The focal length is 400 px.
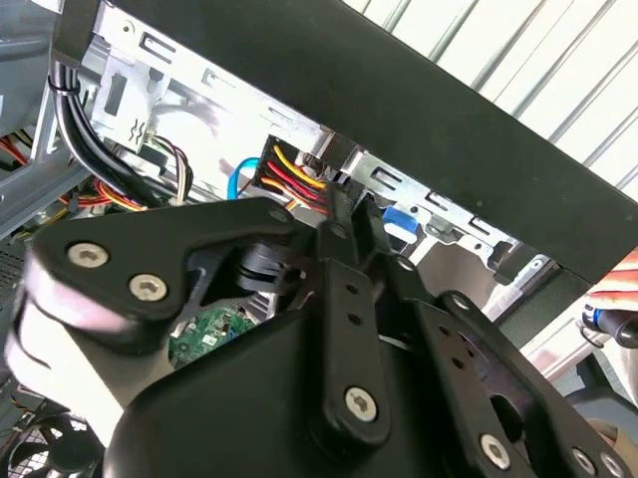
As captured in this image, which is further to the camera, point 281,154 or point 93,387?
point 281,154

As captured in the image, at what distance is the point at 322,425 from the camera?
2.41 inches

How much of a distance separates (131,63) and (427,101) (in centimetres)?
18.7

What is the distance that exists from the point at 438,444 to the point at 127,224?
0.07 metres

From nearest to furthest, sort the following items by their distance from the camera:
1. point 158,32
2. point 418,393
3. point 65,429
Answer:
point 418,393, point 158,32, point 65,429

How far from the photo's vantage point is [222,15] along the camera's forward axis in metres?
0.12

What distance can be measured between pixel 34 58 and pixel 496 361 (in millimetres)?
301

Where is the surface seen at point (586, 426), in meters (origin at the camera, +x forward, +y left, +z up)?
(0.089, -0.061, -0.043)

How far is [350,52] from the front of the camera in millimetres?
125

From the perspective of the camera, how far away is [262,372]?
70mm

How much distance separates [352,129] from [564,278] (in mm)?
111

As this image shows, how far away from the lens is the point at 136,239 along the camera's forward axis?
0.08 meters

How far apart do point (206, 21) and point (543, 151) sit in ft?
0.40

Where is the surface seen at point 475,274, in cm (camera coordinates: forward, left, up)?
(21.7, -8.6, -2.1)

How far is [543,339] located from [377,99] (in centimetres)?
39.5

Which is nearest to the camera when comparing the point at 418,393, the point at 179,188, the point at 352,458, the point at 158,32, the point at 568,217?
the point at 352,458

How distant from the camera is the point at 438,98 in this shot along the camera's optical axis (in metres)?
0.13

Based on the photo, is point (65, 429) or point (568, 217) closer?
point (568, 217)

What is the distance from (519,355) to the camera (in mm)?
106

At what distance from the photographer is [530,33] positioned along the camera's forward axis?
27.4 centimetres

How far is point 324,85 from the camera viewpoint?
0.13 metres

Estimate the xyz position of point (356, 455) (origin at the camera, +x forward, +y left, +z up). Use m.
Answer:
(0.061, -0.006, -0.034)

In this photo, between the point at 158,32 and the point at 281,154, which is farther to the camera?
the point at 281,154
